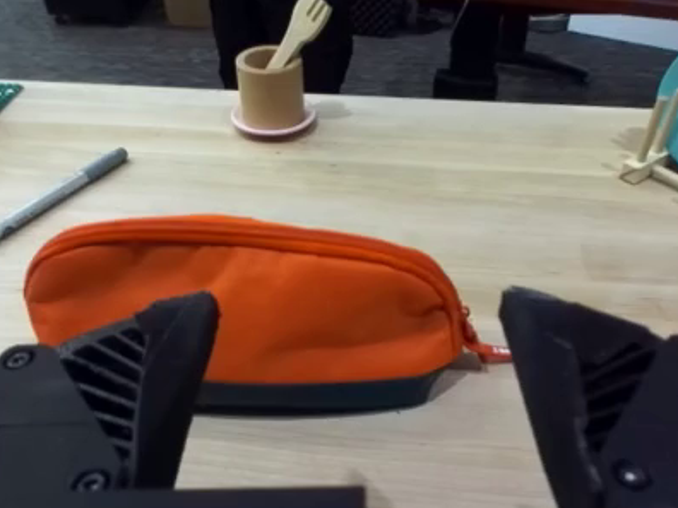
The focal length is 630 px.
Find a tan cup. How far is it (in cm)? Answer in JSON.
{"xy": [269, 88], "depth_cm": 54.7}
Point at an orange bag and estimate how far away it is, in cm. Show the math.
Position in the image: (344, 327)
Endpoints: (262, 405), (272, 224)
Size in pixels = sqrt((272 - 262)^2 + (405 - 224)^2) = 181 px
Real size ≈ 9.9 cm
Depth = focal length * real size / size in pixels = 630 * 9.9 / 181 = 34.5 cm
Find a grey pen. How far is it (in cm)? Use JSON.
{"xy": [113, 158], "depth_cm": 53.0}
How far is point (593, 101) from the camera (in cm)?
252.0
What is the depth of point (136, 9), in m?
3.38
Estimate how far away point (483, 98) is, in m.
1.49
